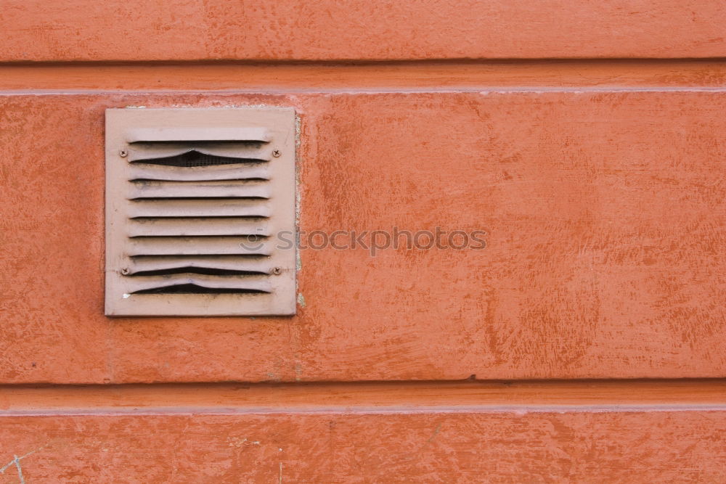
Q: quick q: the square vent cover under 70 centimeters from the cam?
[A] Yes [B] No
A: [B] No
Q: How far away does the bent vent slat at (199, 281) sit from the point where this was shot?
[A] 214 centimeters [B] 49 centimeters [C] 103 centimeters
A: [C] 103 centimeters
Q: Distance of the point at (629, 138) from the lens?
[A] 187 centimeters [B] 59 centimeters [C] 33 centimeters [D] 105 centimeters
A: [D] 105 centimeters
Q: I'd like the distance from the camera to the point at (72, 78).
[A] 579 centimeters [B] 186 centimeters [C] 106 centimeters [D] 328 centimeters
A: [C] 106 centimeters
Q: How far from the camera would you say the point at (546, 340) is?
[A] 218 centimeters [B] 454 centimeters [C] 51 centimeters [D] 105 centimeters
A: [D] 105 centimeters
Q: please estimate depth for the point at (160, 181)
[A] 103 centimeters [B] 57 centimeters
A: [A] 103 centimeters
